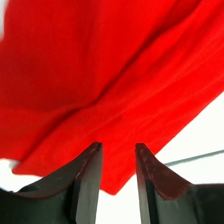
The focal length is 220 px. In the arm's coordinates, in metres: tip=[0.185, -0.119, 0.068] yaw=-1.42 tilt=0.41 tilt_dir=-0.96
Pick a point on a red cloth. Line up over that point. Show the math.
Red cloth: at (114, 66)
Where the gripper would land: (94, 96)
Error right in the picture ≈ 0.019 m
Error up in the picture ≈ 0.024 m
Picture right, in the arm's axes = (cos(yaw), sin(yaw)) = (cos(-1.42), sin(-1.42)) = (0.150, -0.989)
Picture up, in the arm's axes = (-sin(yaw), cos(yaw)) = (0.989, 0.150)
Move = error right * picture right + error up * picture up = 0.019 * (0.150, -0.989) + 0.024 * (0.989, 0.150) = (0.027, -0.015) m
Target = tip + move = (0.185, -0.119) + (0.027, -0.015) = (0.212, -0.134) m
Length of the move = sqrt(0.027^2 + (-0.015)^2) = 0.031 m
Lined up to begin with (within 0.02 m)? 0.031 >= 0.02, so no
